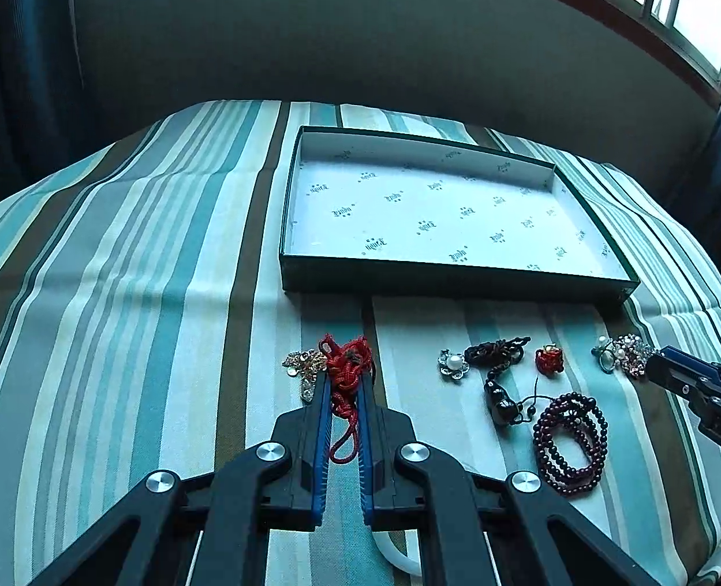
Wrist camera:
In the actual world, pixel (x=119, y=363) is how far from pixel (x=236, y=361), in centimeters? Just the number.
8.3

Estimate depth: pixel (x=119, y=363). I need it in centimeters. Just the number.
18.9

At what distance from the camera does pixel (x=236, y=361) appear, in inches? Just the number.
8.1

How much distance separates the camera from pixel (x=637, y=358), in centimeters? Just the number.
23.9

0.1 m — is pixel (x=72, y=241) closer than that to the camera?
no

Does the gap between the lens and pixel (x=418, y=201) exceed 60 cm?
no

